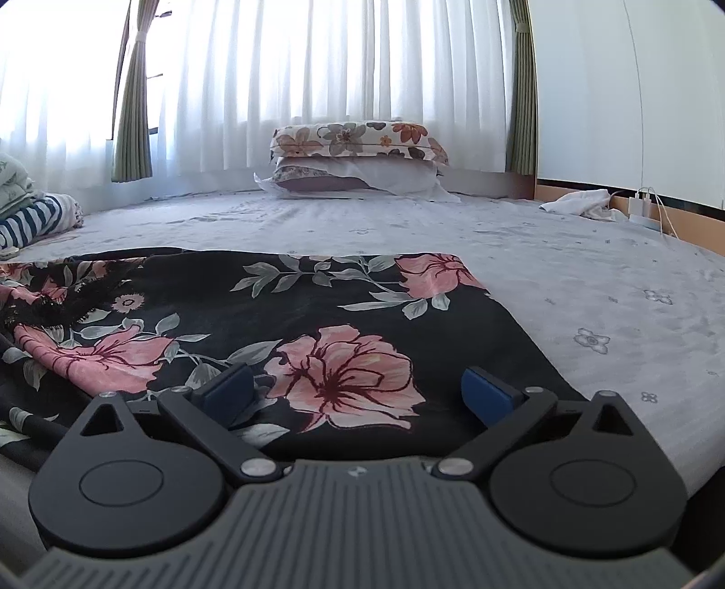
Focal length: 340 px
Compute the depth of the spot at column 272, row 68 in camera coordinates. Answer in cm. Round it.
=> ~152 centimetres
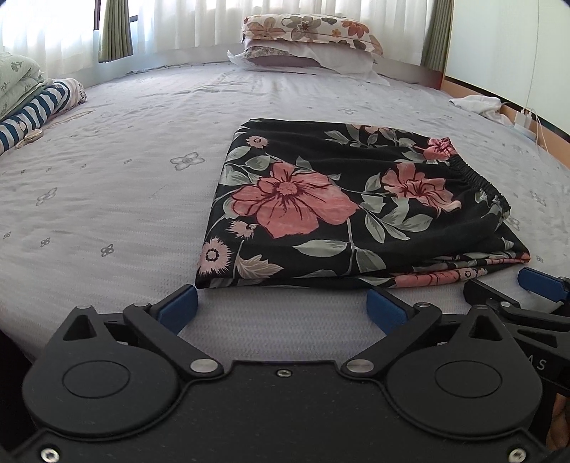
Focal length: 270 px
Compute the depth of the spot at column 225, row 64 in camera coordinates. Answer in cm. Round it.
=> ~146 centimetres
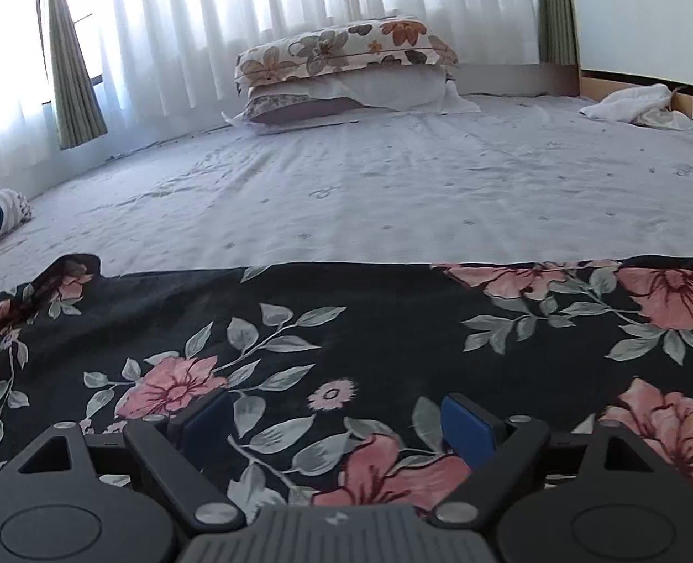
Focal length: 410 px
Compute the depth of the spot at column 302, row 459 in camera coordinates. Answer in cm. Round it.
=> ~18 centimetres
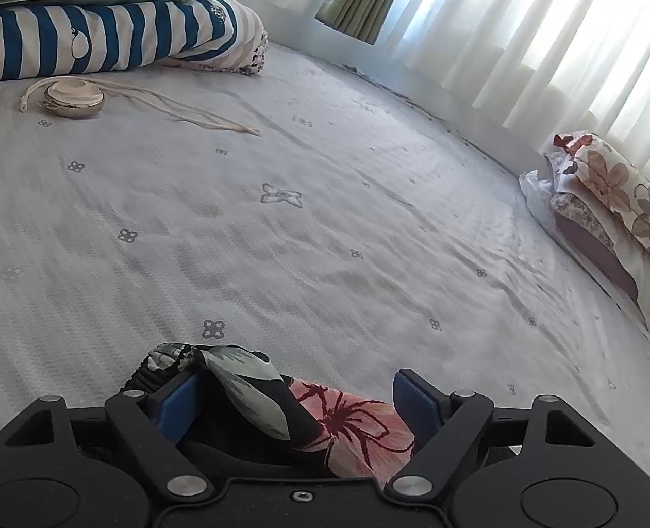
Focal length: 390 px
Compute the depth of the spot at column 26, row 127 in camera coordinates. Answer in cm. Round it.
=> ~24 centimetres
